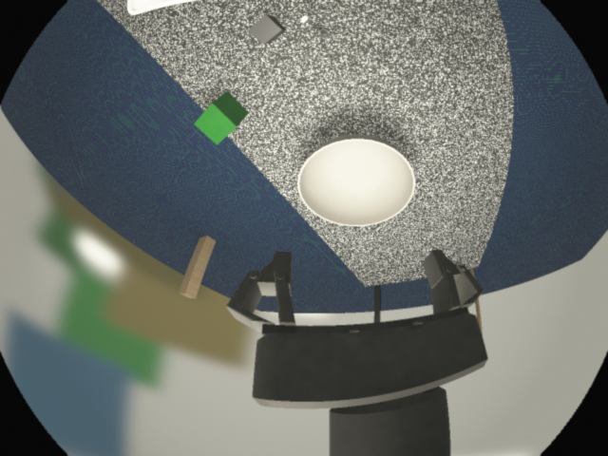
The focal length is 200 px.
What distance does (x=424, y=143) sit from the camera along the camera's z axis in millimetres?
292

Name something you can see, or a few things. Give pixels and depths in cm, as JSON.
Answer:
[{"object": "cube", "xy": [221, 118], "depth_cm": 25.4}, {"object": "bolt", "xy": [313, 24], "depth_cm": 16.5}, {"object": "bowl", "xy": [356, 180], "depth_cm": 38.8}, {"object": "block", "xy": [267, 29], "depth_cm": 16.2}]

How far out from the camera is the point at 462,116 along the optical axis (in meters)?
0.227

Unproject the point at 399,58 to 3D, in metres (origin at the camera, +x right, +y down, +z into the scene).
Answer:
(0.131, -0.232, 0.188)

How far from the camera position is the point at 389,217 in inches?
14.30

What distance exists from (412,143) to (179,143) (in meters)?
1.416

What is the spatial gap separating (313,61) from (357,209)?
288mm

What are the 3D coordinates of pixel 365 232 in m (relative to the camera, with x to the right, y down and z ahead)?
(0.165, 0.012, 0.532)

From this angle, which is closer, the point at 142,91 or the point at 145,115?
the point at 142,91

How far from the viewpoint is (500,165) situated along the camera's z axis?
0.269 m

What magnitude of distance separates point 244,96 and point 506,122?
463 mm

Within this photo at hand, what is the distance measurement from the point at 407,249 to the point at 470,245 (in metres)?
0.233

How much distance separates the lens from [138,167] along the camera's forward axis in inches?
53.14

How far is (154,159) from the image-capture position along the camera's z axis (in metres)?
1.264

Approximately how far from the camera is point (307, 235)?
185.5 centimetres

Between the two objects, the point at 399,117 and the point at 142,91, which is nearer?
the point at 399,117

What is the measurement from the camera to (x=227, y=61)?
0.220 meters

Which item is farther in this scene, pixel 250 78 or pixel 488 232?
pixel 488 232
